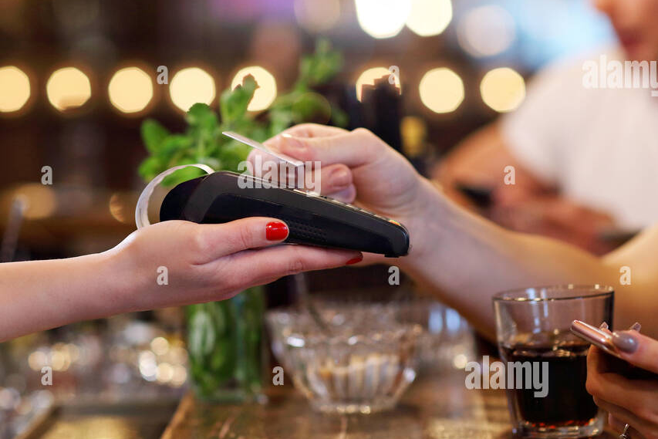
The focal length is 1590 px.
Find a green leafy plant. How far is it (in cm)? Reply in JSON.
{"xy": [211, 149], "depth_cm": 133.1}
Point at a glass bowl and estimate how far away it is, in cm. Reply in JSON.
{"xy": [346, 353], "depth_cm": 130.3}
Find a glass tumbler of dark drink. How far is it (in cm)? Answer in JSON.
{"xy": [550, 358], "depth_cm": 116.8}
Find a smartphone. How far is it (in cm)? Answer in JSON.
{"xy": [611, 350], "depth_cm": 107.8}
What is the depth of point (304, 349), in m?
1.318
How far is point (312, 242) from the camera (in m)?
1.114
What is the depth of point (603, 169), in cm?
248.5
